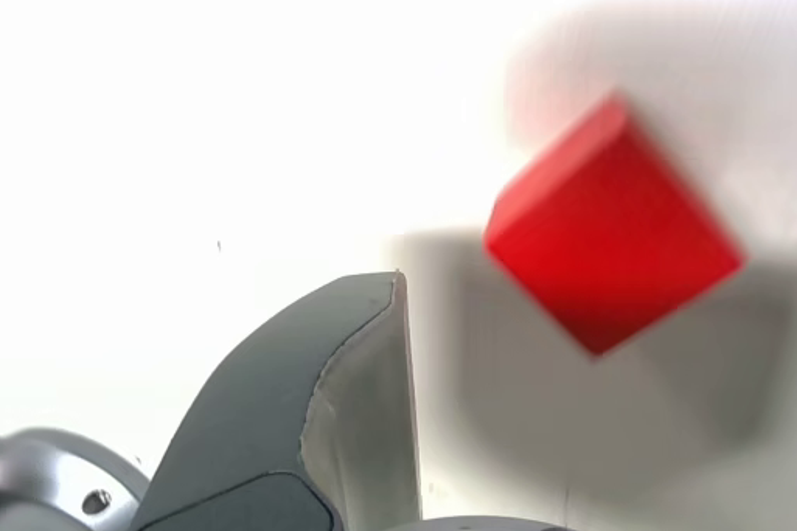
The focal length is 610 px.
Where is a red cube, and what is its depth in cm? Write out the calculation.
Position in the image: (598, 229)
Endpoints: (533, 294), (679, 178)
Span in the image = sqrt((679 - 533)^2 + (294 - 178)^2) = 186 px
Physical span ≈ 3.8 cm
Depth = focal length * physical span / span in the image = 610 * 3.8 / 186 = 12.5 cm
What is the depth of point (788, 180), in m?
0.150
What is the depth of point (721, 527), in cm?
20.9
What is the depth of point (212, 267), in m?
0.208
